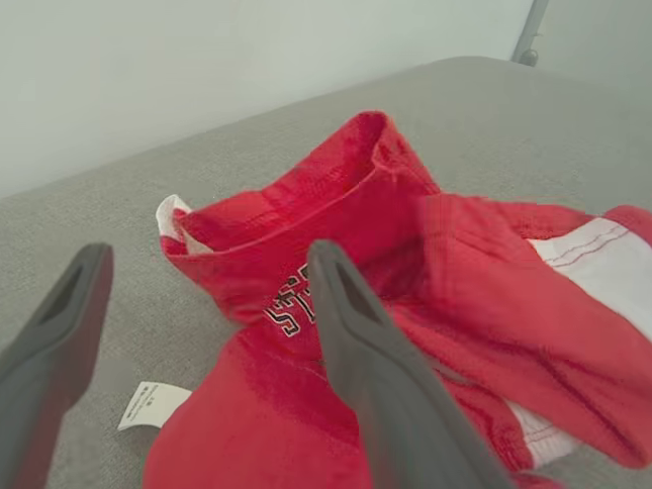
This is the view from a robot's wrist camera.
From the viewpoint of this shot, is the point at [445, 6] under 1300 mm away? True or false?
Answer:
True.
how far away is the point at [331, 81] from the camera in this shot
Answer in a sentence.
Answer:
It's about 602 mm away.
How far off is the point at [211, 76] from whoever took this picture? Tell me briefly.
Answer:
Maybe 480 mm.
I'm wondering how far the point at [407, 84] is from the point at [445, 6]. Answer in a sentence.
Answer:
It comes to 157 mm.
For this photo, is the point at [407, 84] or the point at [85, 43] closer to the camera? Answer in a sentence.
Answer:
The point at [85, 43] is in front.
